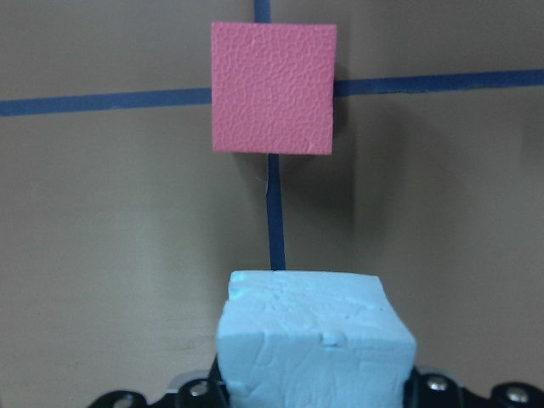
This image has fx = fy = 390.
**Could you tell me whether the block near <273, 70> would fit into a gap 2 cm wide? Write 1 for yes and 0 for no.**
0

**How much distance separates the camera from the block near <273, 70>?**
18.7 cm

